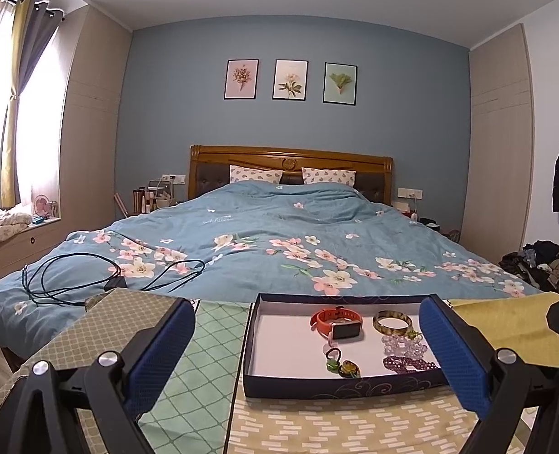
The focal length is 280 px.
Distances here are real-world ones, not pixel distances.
- Measure how far pixel (247, 406) and pixel (534, 232) are from each other. No need to be exact.
- My estimate is 7 ft.
- Which one is less deep in the scene, pixel (534, 232) or pixel (142, 26)?
- Pixel (534, 232) is nearer the lens.
- Depth of pixel (538, 227) from the viewer? No need to be exact.
- Somewhere near 4 ft.
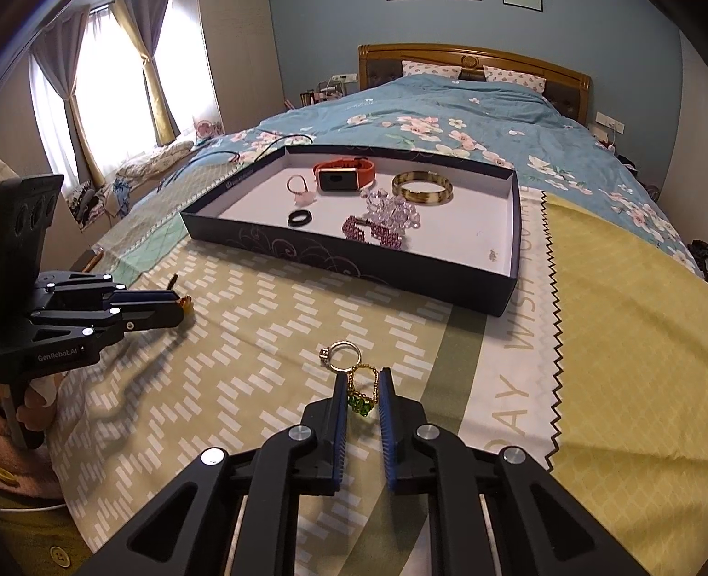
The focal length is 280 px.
- Measure how far pixel (335, 124) and pixel (515, 233) are from each other. No need to be exact.
- My estimate is 3 ft.
- Which one is less deep in the scene, pixel (235, 180) or pixel (515, 233)?
- Pixel (515, 233) is nearer the lens.
- Depth of pixel (335, 124) from the viewer? No need to be exact.
- Somewhere near 3 ft.
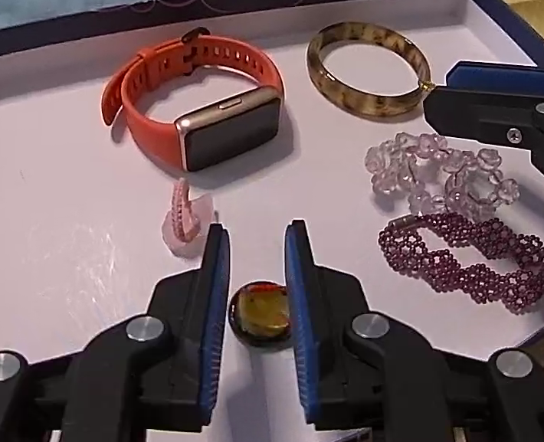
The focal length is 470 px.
- Which one is less deep in the scene, pixel (411, 162) or pixel (8, 257)?
- Pixel (8, 257) is nearer the lens.
